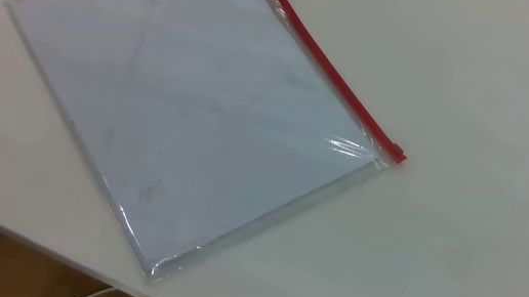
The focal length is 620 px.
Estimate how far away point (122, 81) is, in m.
0.552
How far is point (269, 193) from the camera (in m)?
0.515
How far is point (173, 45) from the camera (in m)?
0.577
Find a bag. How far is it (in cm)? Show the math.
Pixel: (196, 116)
Opposite edges: (79, 147), (305, 31)
Size in pixels = √((305 − 79)² + (147 − 31)²) = 254 px
True size ≈ 23.4 cm
Distance from the camera = focal length × true size ÷ size in pixels = 620 × 23.4 ÷ 254 = 57.1 cm
